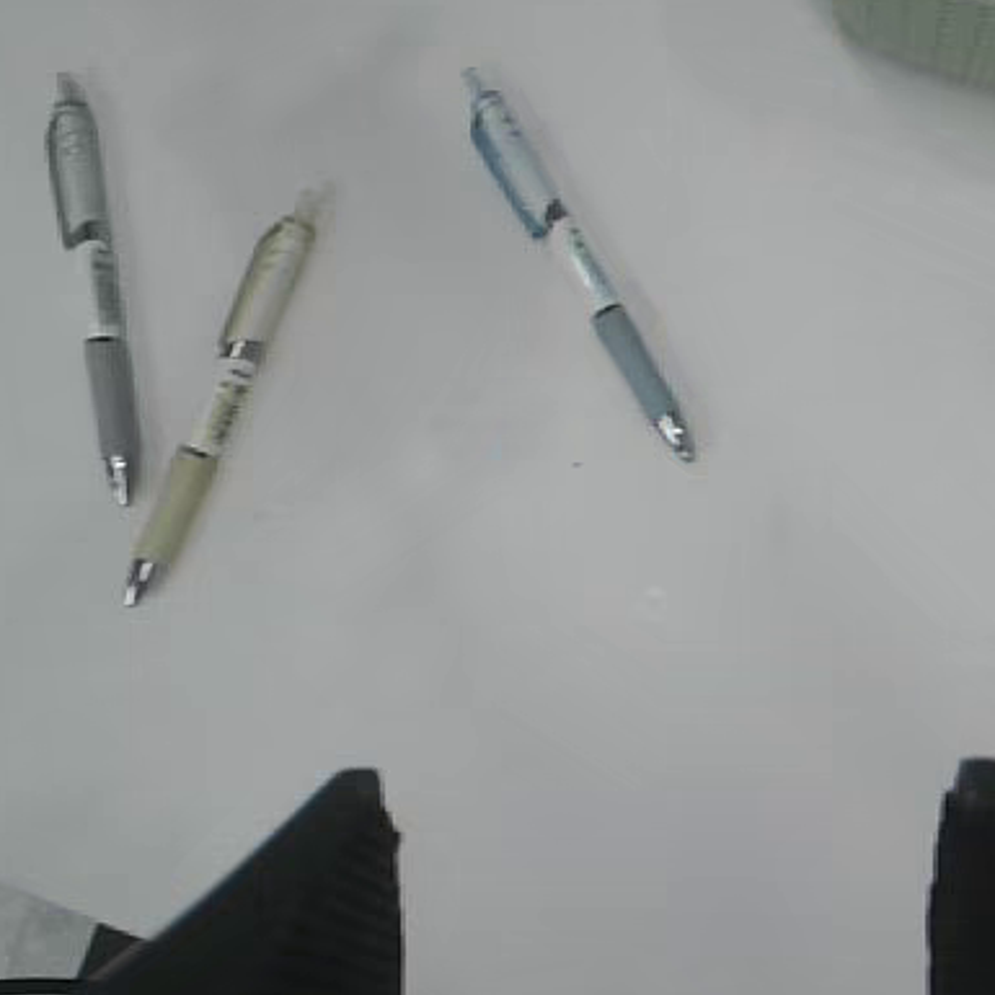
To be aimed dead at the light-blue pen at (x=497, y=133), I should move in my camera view up.
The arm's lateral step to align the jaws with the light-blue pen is 4.7 cm to the left.
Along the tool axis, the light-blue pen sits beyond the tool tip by 34.0 cm.
